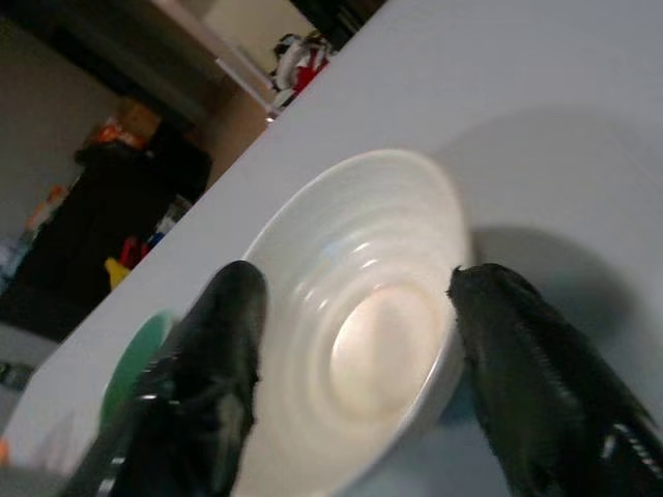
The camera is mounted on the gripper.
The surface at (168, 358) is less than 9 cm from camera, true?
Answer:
yes
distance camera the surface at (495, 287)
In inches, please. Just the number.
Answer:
3.3
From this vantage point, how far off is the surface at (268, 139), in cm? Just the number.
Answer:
53.2
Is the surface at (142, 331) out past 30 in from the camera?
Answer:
no
